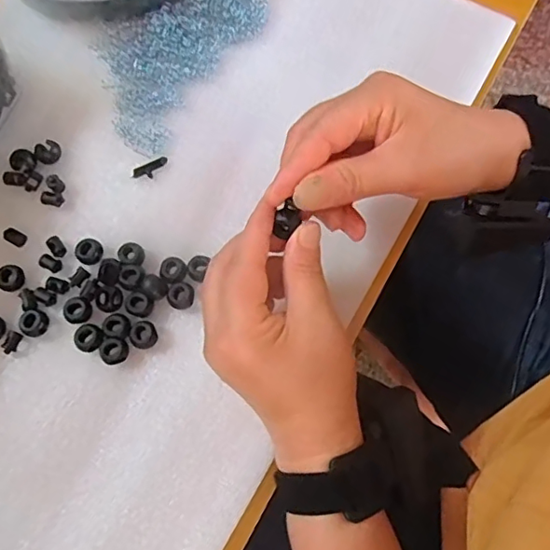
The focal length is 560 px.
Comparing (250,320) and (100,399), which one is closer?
(250,320)

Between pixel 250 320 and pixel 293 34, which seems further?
pixel 293 34

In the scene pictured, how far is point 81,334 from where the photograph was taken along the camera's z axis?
0.36 m

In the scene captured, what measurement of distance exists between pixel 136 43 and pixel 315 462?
0.33 metres

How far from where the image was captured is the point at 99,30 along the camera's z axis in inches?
17.11

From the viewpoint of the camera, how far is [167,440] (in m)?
0.34

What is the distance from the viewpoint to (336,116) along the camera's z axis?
30.1 cm

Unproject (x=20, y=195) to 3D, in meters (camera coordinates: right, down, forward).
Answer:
(-0.180, -0.056, 0.393)

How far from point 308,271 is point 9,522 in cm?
23.1

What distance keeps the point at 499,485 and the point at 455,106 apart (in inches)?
8.51

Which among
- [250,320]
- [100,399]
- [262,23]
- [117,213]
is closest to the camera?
[250,320]

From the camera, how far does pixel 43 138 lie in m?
0.41

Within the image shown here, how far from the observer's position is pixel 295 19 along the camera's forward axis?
44.0cm

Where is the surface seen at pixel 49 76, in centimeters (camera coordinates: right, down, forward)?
(-17.2, -15.1, 42.6)

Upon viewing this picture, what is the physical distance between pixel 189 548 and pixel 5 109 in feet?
1.08

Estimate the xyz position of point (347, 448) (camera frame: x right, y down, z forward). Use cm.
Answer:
(3.9, 9.4, 30.2)

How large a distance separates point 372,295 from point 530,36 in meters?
0.86

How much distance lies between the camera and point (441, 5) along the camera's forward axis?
0.44 m

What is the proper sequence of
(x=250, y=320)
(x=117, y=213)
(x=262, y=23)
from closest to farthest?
(x=250, y=320)
(x=117, y=213)
(x=262, y=23)

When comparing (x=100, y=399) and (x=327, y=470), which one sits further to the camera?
(x=100, y=399)

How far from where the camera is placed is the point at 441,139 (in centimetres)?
29.7

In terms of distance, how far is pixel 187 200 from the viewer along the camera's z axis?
15.59 inches

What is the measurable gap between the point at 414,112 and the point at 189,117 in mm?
181
